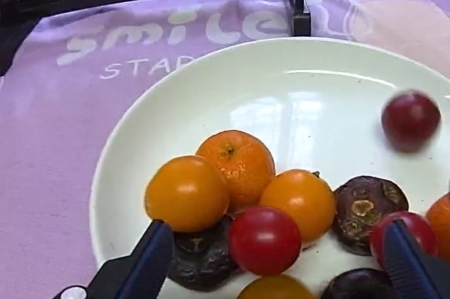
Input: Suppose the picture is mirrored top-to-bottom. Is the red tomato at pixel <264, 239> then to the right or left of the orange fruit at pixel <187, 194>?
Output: right
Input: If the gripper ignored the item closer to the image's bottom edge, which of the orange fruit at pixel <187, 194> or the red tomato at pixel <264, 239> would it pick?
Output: the orange fruit
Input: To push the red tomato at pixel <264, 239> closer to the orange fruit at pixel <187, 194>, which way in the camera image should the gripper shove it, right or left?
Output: left
